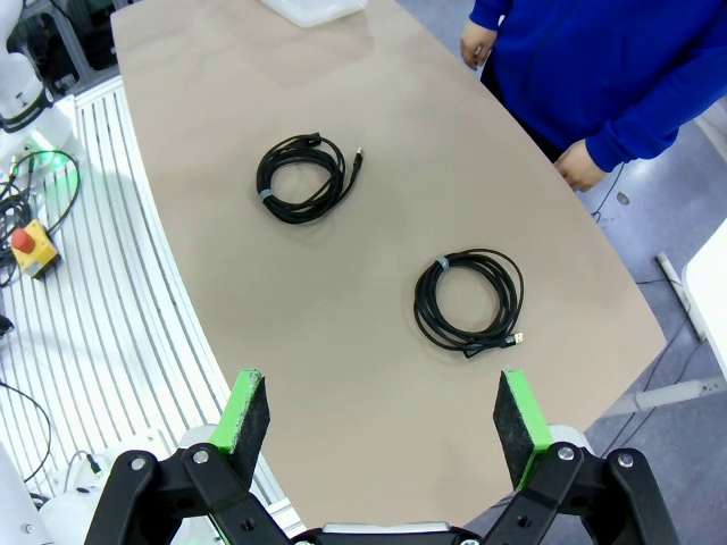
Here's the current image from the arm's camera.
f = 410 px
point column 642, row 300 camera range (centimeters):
55.9
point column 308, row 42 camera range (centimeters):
67.9
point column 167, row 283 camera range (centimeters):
63.7
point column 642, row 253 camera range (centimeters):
168.2
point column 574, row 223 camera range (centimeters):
59.4
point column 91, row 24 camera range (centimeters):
159.0
